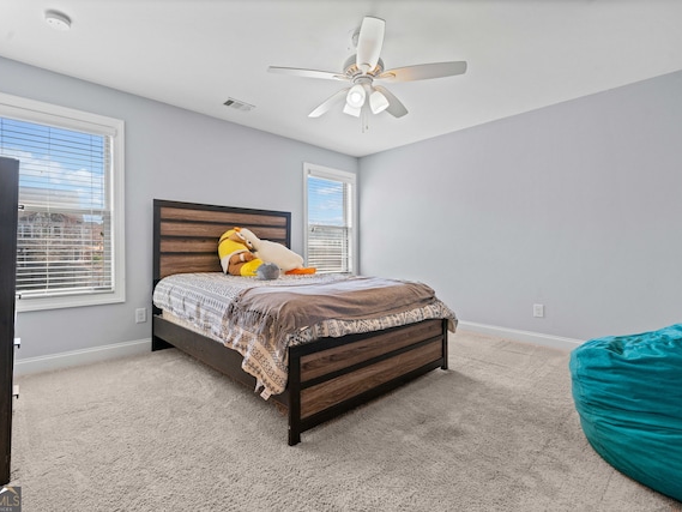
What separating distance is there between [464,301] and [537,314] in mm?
794

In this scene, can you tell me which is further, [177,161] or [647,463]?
[177,161]

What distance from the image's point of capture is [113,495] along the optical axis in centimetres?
132

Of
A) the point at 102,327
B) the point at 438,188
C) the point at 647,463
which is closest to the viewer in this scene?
the point at 647,463

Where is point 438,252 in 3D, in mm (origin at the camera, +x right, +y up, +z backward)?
(1246, 46, -4411)

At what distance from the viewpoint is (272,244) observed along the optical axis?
12.1ft

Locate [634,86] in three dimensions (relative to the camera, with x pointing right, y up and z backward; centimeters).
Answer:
(254, 146, -303)

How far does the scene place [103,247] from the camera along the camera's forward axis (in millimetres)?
2967

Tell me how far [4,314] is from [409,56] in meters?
2.79

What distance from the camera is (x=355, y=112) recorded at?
2.55 metres

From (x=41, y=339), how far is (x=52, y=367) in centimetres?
24

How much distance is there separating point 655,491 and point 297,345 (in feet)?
5.25

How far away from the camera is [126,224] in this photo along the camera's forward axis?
3060mm

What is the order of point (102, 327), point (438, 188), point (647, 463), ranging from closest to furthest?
point (647, 463), point (102, 327), point (438, 188)

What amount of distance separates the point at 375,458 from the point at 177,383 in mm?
1622

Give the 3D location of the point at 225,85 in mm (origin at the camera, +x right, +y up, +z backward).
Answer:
(-1021, 1505, -2951)

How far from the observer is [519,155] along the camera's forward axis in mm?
3715

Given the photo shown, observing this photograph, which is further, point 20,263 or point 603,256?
point 603,256

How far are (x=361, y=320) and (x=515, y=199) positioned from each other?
2655 millimetres

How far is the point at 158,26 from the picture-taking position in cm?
216

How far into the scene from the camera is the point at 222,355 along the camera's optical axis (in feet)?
7.10

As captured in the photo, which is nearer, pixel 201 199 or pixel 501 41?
pixel 501 41

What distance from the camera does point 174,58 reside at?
8.23 feet
